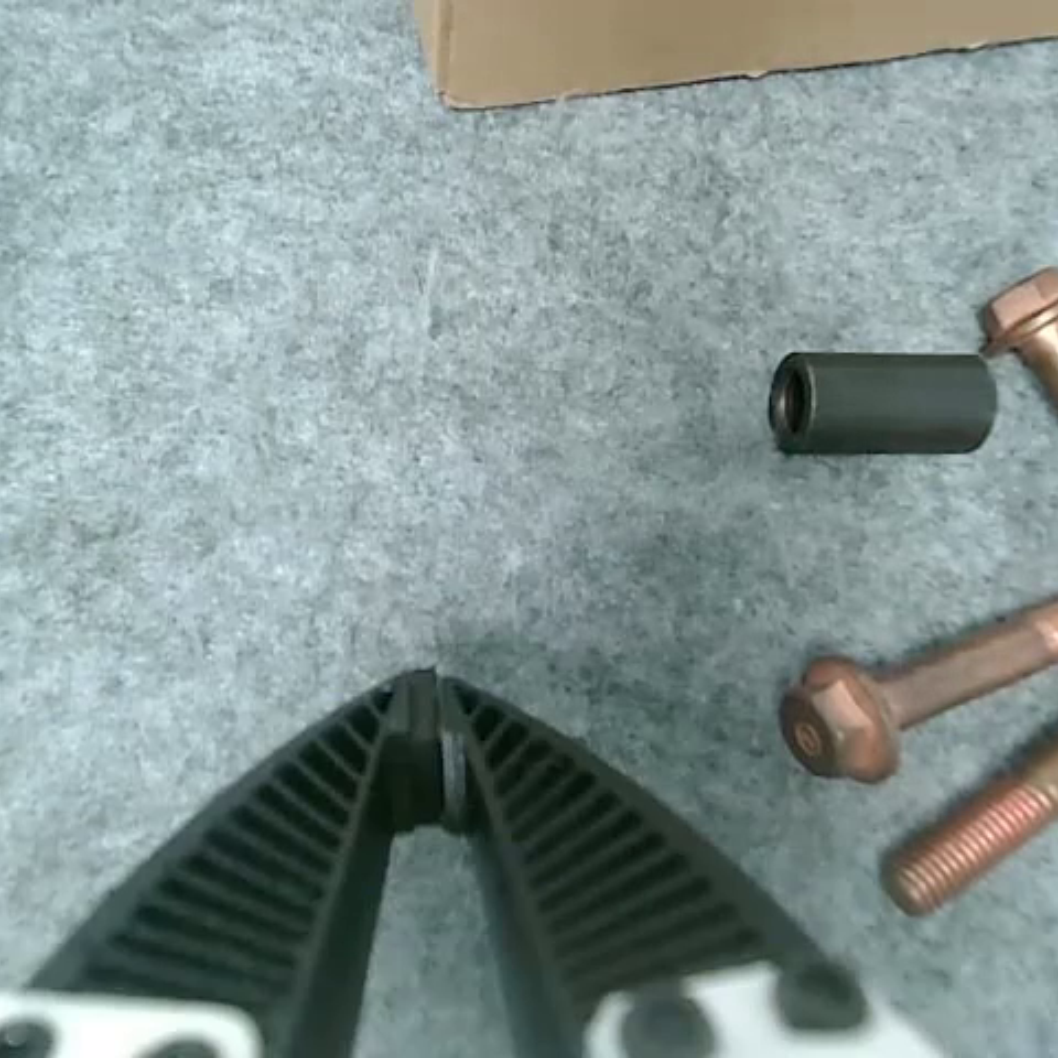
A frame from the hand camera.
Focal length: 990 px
(1) So how far away from us is the sleeve in this picture (inches)? Number only.
Solution: 6.7
(2) The sleeve — how wide is it in reality (inches)? Number only.
Solution: 0.7
